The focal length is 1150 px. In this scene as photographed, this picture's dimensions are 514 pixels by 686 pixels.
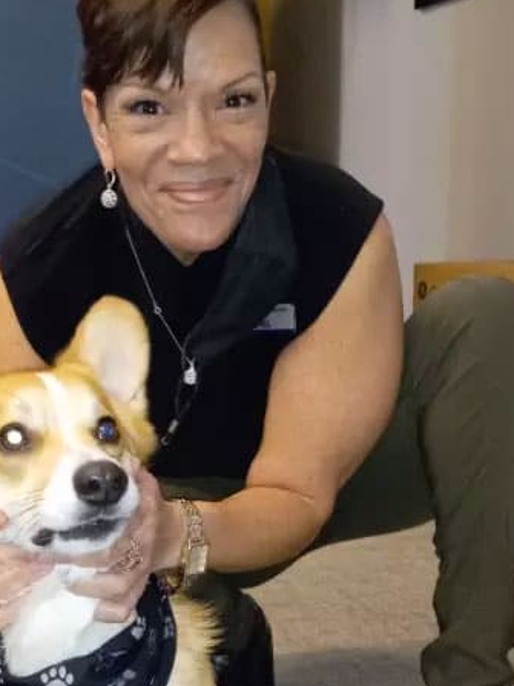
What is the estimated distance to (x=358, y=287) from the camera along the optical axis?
1.33m

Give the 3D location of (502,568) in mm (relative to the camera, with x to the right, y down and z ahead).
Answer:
(281, 259, 1319)

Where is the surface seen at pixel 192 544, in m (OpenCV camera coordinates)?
(-0.06, 0.19, 1.06)

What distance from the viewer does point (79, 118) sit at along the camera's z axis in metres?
3.19

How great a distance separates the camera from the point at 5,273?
54.0 inches

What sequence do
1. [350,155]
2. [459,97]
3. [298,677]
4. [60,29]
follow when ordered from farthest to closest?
[350,155]
[459,97]
[60,29]
[298,677]

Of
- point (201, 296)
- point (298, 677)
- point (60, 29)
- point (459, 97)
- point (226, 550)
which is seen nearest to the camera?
point (226, 550)

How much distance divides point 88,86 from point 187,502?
1.69 feet

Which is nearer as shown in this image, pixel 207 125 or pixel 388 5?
pixel 207 125

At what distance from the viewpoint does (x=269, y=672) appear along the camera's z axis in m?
1.60

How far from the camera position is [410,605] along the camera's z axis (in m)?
2.04

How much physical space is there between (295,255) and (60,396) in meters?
0.45

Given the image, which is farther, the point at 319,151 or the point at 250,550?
the point at 319,151

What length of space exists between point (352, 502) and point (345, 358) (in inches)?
10.5

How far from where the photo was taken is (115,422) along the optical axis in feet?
3.26

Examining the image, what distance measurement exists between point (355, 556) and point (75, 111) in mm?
1536

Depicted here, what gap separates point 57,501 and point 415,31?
3437mm

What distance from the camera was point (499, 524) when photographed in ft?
4.34

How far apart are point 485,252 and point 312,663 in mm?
2141

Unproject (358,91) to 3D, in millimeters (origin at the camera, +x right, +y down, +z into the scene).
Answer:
(379, -945, 4472)

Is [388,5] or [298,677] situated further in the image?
[388,5]

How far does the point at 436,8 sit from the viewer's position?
3877 mm

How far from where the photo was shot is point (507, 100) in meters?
3.50
